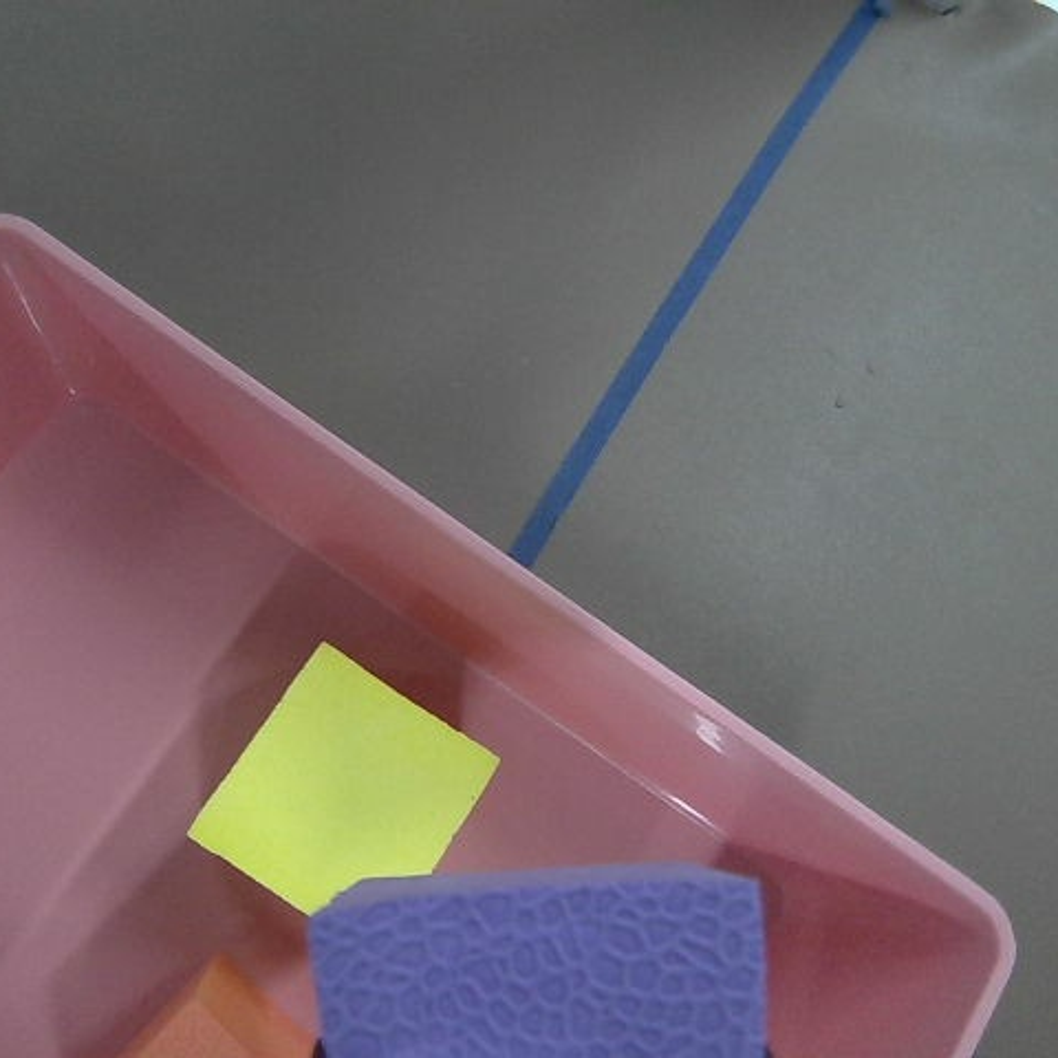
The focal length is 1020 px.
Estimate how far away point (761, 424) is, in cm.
38.9
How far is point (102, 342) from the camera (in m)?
0.29
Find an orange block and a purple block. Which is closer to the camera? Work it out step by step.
Orange block: at (219, 1015), depth ≈ 26.3 cm
Purple block: at (583, 959), depth ≈ 11.6 cm
Compare the depths: 11.6 < 26.3
Answer: purple block
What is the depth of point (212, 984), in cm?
28.4
